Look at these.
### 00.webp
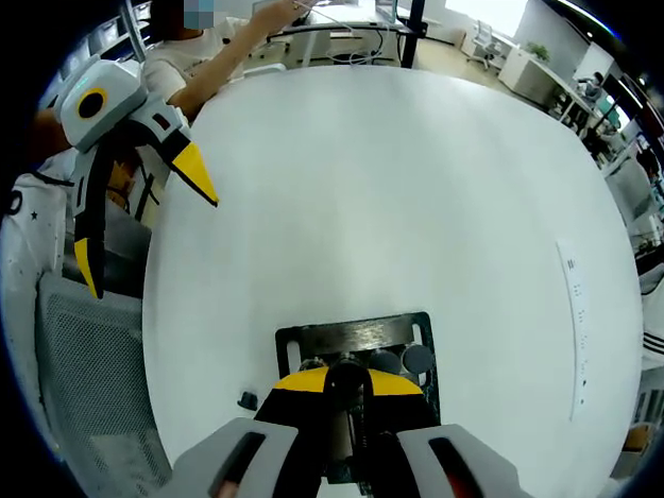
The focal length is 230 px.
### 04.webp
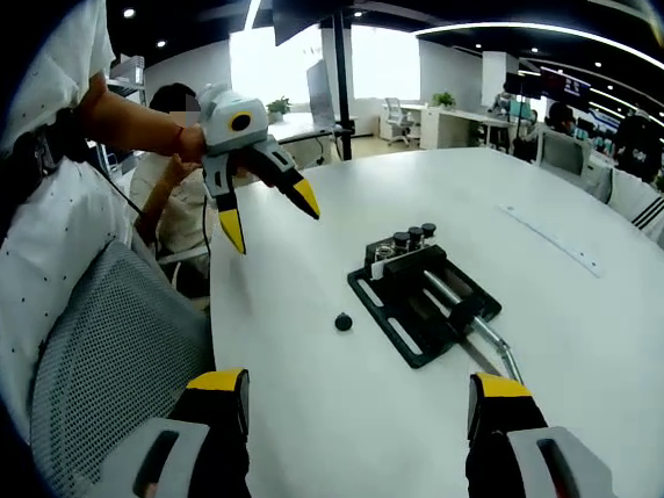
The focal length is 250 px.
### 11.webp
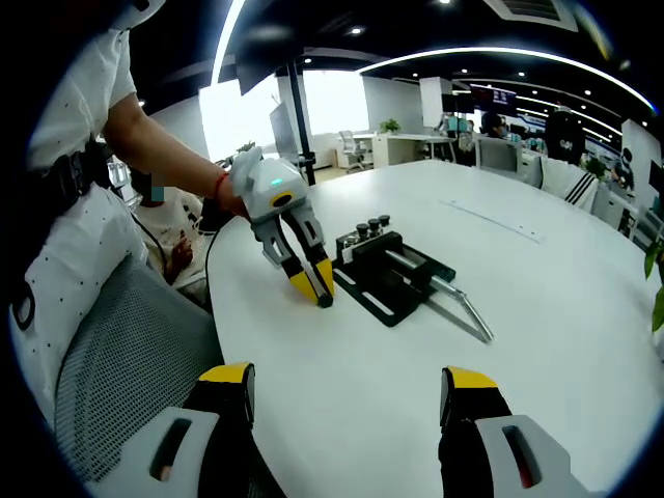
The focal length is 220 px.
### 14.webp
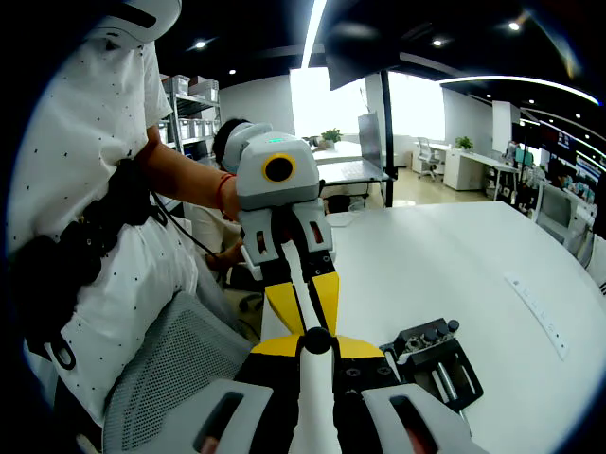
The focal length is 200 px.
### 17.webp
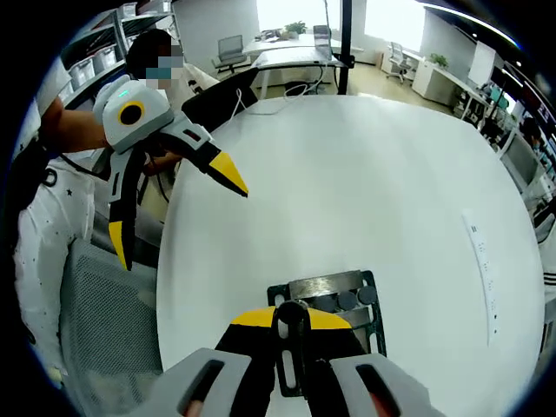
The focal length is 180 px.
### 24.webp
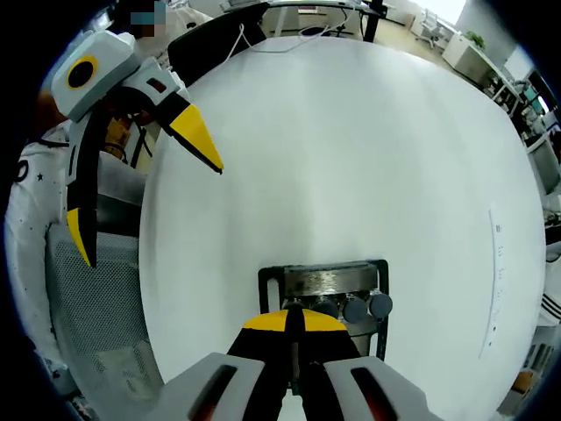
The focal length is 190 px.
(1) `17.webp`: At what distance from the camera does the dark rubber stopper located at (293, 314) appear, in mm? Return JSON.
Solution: {"estimate_mm": 115}
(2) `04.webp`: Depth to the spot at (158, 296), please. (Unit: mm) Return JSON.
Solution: {"estimate_mm": 236}
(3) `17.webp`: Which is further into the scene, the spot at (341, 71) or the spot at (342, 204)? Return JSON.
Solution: {"estimate": "spot at (341, 71)"}
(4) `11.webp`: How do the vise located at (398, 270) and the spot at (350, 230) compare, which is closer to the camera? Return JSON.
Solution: {"estimate": "vise located at (398, 270)"}
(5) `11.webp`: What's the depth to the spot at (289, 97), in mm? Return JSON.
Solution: {"estimate_mm": 3592}
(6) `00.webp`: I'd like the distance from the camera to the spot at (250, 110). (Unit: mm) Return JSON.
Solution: {"estimate_mm": 318}
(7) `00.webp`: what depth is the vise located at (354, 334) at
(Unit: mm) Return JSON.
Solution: {"estimate_mm": 147}
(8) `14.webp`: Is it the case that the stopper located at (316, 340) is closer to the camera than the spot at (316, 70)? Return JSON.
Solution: {"estimate": true}
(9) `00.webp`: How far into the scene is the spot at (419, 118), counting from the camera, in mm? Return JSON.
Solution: {"estimate_mm": 298}
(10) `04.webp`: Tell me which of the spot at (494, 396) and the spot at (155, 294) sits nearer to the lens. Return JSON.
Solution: {"estimate": "spot at (494, 396)"}
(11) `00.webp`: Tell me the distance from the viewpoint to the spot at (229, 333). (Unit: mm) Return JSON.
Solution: {"estimate_mm": 190}
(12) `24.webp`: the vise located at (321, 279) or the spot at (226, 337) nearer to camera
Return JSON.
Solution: {"estimate": "vise located at (321, 279)"}
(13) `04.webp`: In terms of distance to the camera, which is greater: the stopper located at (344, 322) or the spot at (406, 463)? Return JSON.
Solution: {"estimate": "stopper located at (344, 322)"}
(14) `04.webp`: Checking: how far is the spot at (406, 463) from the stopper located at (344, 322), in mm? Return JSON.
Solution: {"estimate_mm": 157}
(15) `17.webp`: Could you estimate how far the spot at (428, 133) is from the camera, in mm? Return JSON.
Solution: {"estimate_mm": 378}
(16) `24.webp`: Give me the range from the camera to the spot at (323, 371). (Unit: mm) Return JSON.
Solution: {"estimate_mm": 50}
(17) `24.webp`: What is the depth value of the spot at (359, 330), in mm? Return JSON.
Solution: {"estimate_mm": 135}
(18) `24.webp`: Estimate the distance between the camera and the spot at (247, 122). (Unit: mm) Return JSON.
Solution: {"estimate_mm": 228}
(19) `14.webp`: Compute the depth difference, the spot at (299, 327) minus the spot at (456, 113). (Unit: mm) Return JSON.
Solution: {"estimate_mm": -3268}
